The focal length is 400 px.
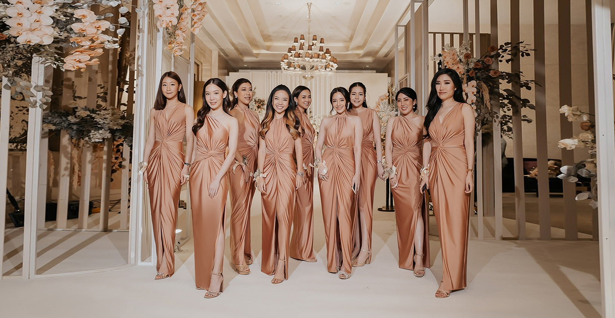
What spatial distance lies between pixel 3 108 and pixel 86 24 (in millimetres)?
1273

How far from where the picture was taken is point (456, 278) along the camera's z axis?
10.7 feet

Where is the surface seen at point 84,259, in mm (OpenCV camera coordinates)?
(-2376, 1073, 4273)

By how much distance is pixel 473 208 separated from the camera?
7379 mm

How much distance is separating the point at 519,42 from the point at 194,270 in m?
4.68

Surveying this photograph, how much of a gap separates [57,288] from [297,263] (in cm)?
217

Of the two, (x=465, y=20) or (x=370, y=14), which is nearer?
(x=465, y=20)

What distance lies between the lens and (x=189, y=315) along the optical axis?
9.12ft

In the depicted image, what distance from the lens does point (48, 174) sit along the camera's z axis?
5730 mm

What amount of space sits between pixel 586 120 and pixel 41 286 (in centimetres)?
453

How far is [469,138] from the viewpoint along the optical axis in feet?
10.8

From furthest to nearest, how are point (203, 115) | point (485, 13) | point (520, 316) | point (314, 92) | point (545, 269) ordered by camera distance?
point (314, 92) > point (485, 13) > point (545, 269) > point (203, 115) > point (520, 316)

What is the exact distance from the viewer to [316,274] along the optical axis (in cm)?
382

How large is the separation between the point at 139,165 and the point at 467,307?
3.07 meters

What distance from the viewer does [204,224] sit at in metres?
3.23

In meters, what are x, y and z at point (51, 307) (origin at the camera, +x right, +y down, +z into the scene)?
(-1.88, 1.09, 2.95)

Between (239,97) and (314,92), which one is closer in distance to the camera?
(239,97)

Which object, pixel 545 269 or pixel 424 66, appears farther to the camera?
pixel 424 66

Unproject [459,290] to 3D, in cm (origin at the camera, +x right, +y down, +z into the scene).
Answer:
(128, 111, 338)

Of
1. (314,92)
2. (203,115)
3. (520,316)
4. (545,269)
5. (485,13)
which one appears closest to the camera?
(520,316)

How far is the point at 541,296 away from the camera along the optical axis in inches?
127

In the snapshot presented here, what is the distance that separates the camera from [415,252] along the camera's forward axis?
4.02 metres

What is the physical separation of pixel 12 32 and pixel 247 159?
2.12 meters
